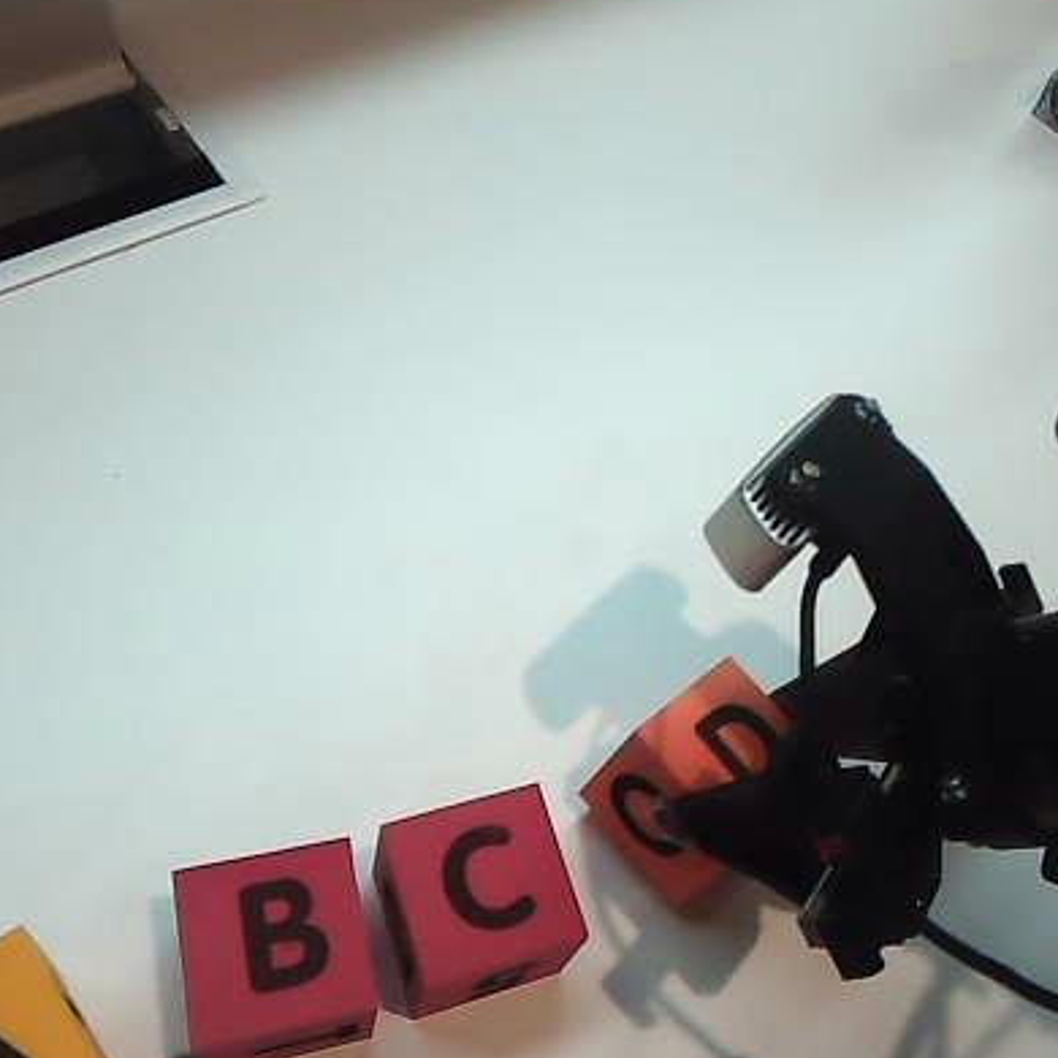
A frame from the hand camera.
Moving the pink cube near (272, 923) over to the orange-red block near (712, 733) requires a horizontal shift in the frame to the right.
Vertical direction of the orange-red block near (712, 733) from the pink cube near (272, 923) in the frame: up
